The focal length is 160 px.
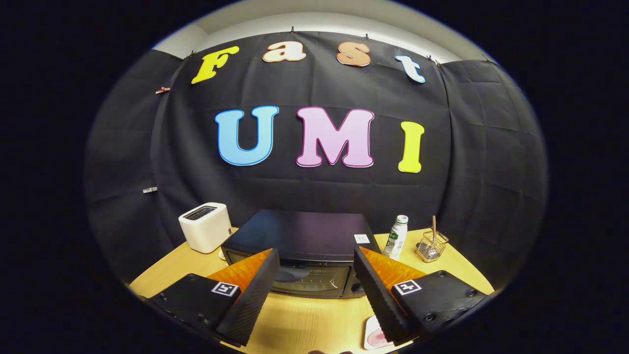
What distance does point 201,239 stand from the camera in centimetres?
40.6

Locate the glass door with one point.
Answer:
(306, 280)

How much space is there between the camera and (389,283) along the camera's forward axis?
0.072m

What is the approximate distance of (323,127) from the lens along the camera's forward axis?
0.671 metres

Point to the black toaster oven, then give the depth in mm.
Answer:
[300, 236], 323 mm

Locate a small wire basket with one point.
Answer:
(431, 246)

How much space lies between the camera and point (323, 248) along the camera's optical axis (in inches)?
11.04

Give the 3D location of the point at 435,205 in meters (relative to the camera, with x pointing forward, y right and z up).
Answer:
(0.796, 0.715, -0.153)

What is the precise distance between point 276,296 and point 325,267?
203 millimetres

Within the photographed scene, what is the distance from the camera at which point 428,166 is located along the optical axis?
74.3 cm

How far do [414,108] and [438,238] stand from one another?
75.6 centimetres

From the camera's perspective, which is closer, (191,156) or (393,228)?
(393,228)

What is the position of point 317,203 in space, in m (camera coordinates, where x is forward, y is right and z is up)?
(0.734, -0.008, -0.104)

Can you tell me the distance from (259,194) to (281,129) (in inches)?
13.86

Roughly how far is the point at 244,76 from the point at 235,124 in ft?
1.017

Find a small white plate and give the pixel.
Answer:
(374, 337)

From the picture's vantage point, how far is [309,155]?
691 mm

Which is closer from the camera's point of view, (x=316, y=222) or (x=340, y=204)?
(x=316, y=222)

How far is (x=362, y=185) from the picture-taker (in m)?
0.733

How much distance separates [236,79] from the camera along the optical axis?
576mm

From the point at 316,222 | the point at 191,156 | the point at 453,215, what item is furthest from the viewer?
the point at 453,215

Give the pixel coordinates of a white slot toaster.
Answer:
(205, 227)
